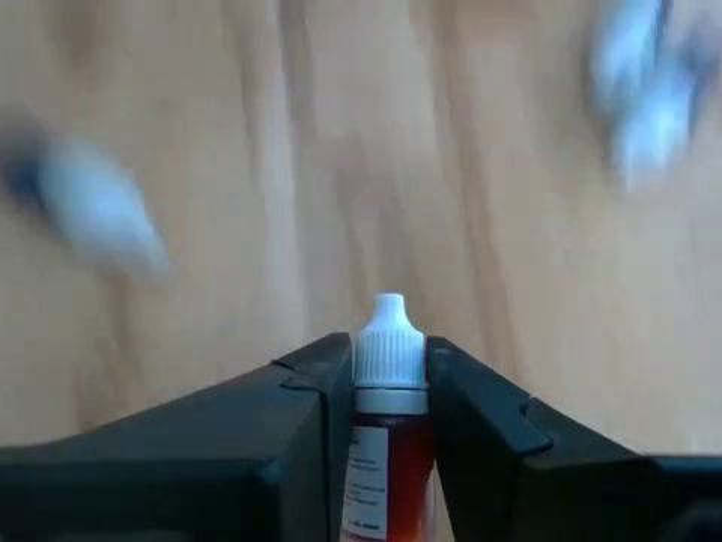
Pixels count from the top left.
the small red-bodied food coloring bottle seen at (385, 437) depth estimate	89 millimetres
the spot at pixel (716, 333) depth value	132 millimetres
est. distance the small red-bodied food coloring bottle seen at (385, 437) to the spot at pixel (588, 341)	70 millimetres
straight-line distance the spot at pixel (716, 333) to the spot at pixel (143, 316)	153 millimetres
